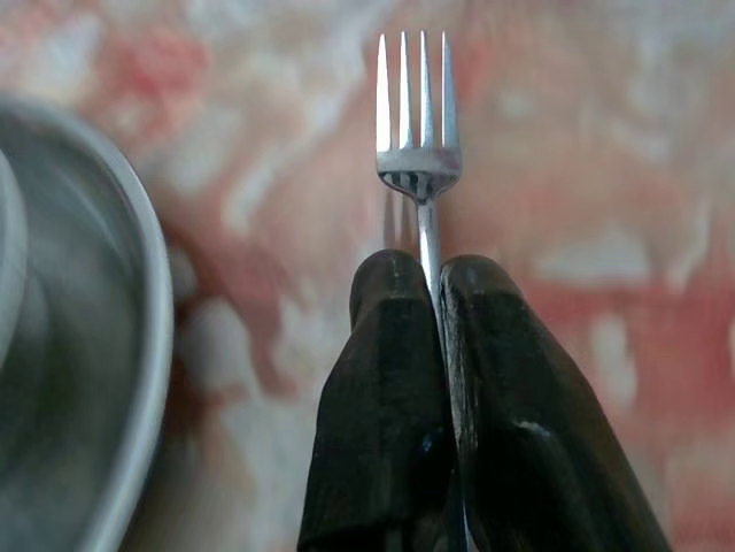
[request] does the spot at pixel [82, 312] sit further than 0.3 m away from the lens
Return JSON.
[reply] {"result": false}
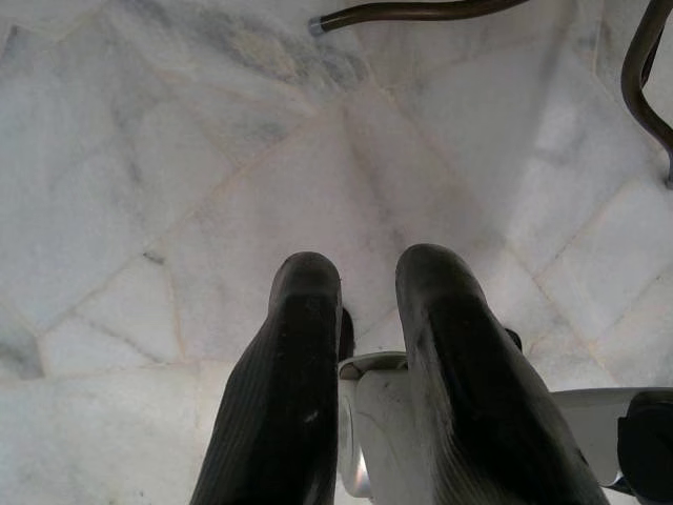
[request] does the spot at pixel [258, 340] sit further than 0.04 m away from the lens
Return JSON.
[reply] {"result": true}
